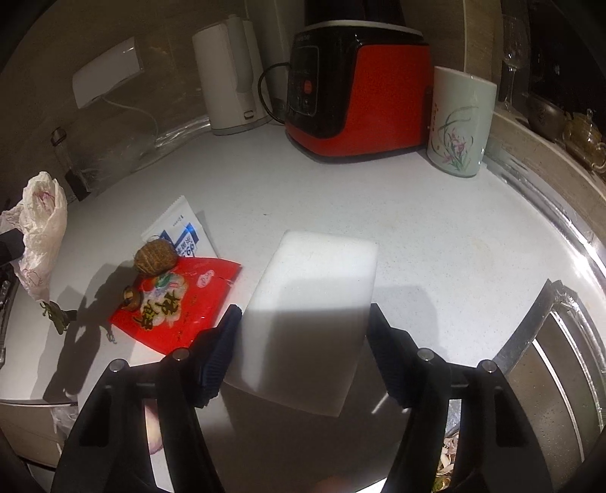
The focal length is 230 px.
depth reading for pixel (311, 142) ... 28 centimeters
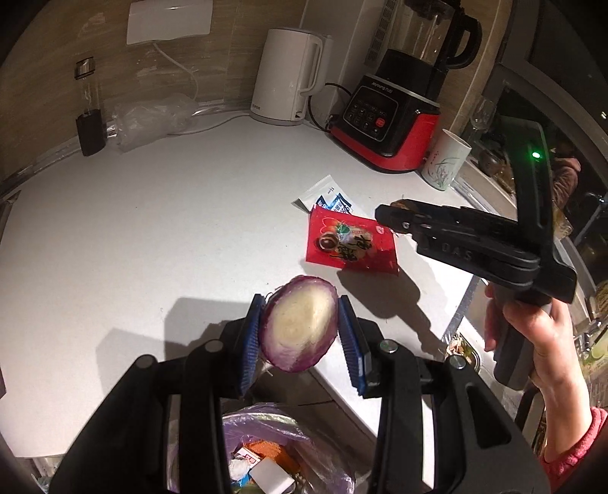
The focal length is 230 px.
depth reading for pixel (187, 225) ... 26 centimeters
